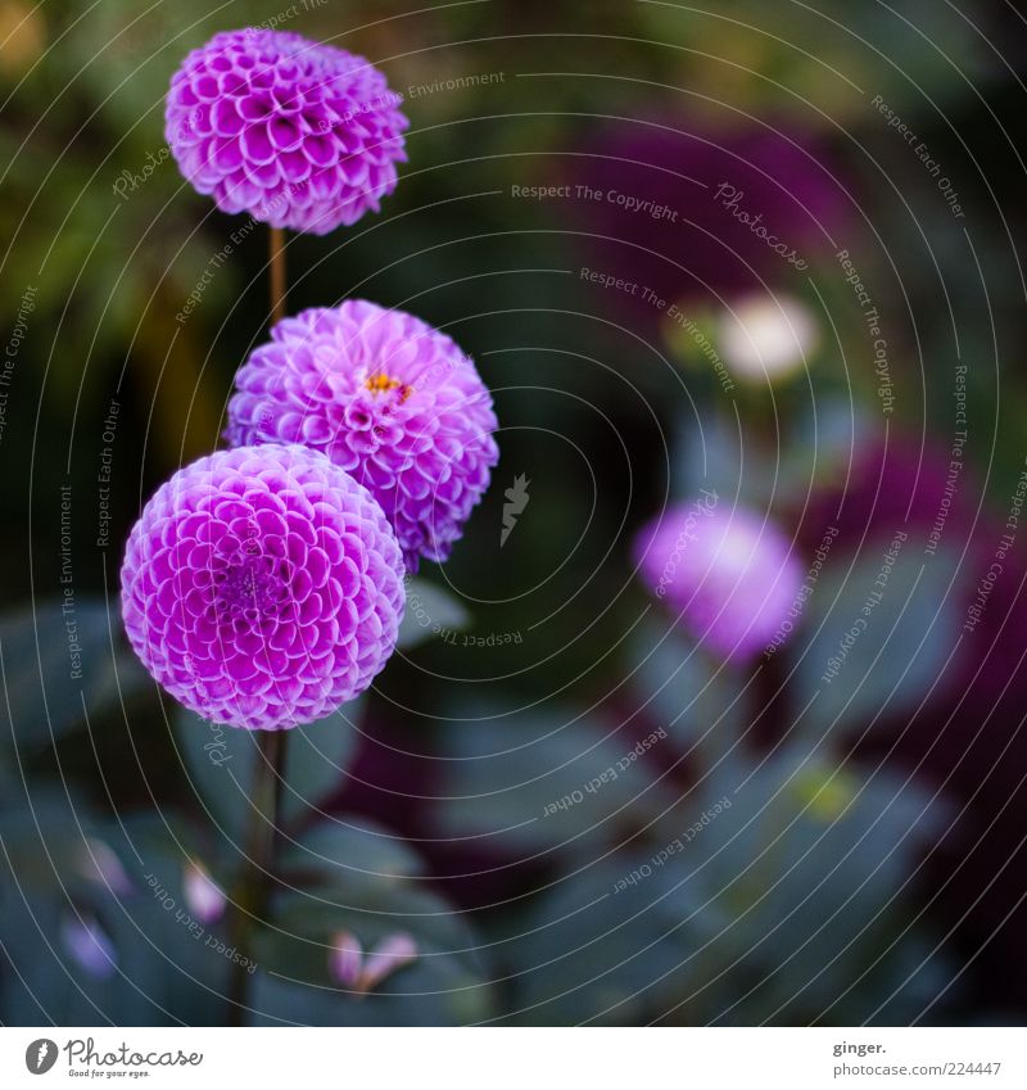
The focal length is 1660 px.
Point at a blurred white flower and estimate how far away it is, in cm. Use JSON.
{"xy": [767, 337], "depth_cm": 44.9}
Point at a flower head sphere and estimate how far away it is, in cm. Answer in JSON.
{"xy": [262, 587], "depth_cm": 32.1}
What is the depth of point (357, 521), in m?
0.314
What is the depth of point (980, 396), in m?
0.496
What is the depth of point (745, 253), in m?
0.453
